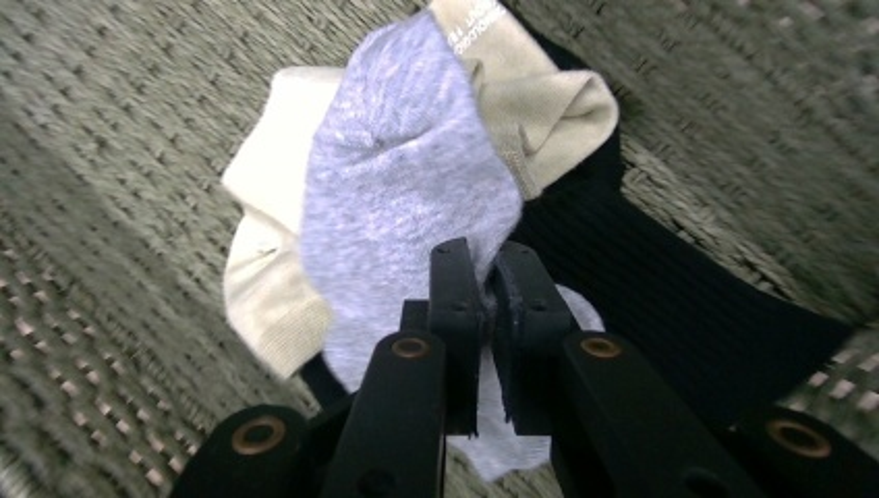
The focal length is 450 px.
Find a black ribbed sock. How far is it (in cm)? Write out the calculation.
Pixel: (672, 312)
Edge pixels: (567, 177), (792, 388)
Span in pixels = sqrt((792 - 567)**2 + (388 - 177)**2) = 308 px
Physical span ~ 9.1 cm
Depth = focal length * physical span / span in pixels = 450 * 9.1 / 308 = 13.3 cm
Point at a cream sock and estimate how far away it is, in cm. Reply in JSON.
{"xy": [264, 281], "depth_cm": 15.7}
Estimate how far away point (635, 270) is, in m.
0.130
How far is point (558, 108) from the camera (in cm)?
13.0
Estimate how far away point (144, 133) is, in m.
0.189
